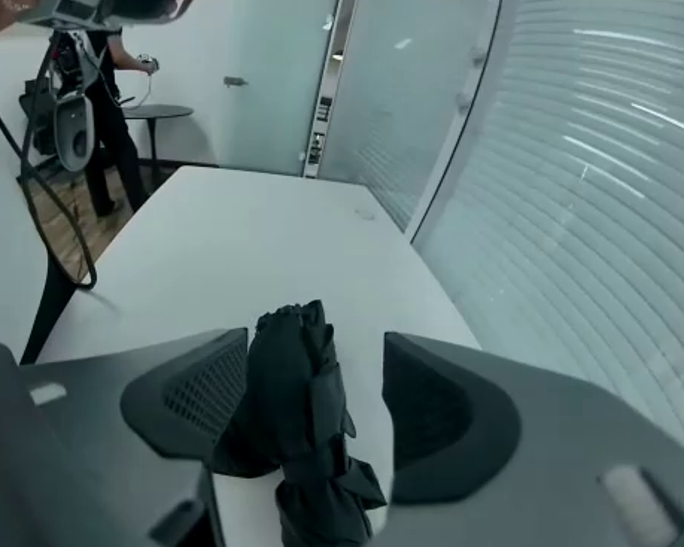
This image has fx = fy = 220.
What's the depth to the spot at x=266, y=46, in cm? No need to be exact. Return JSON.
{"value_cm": 147}
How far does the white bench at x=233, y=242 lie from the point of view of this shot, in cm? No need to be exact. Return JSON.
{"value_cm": 38}
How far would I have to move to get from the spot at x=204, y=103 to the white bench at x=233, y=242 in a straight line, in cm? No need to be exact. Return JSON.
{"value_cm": 247}
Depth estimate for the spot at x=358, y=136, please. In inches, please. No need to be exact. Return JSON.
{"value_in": 35}
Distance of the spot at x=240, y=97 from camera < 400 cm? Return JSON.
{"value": true}
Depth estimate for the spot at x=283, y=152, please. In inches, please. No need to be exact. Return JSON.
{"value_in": 92}
